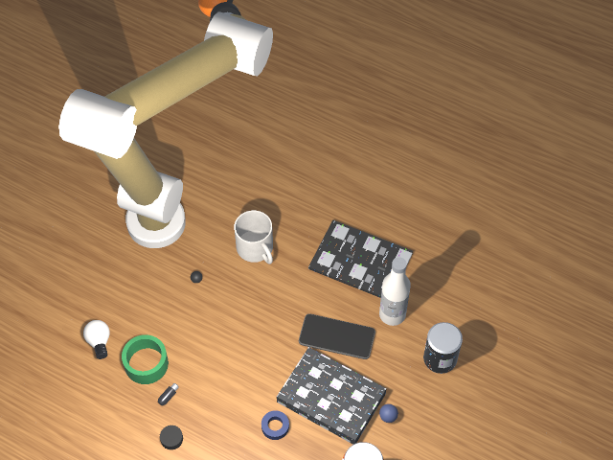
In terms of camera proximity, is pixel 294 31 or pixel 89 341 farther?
pixel 294 31

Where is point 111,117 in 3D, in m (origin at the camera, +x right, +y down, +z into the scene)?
(-0.362, -0.209, 2.234)

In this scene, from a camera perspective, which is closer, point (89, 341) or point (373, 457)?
point (373, 457)

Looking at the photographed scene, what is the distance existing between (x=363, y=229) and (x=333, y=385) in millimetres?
416

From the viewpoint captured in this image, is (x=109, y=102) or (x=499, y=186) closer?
(x=109, y=102)

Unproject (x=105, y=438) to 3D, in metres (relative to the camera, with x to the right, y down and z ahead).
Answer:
(-0.425, 0.441, 2.546)

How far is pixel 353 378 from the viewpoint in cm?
258.1

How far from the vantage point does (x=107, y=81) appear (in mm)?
3029

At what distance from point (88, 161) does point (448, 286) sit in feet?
3.005

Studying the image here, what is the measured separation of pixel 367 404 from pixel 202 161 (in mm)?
748

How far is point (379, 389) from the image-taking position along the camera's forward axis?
2.567m

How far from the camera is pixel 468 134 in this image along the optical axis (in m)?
2.945

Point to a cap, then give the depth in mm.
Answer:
[171,437], 2525 mm

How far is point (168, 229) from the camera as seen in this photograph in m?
2.768

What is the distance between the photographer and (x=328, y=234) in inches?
109.80

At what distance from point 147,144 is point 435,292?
2.605 ft

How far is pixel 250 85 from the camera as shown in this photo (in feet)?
9.916

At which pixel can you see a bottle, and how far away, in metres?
(395, 294), 2.558 metres

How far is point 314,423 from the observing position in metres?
2.562
